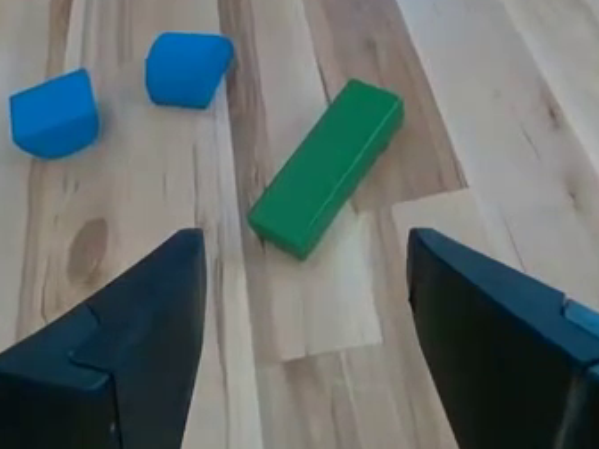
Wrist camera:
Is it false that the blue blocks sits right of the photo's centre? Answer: Yes
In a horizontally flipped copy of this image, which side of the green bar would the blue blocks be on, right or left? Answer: Right
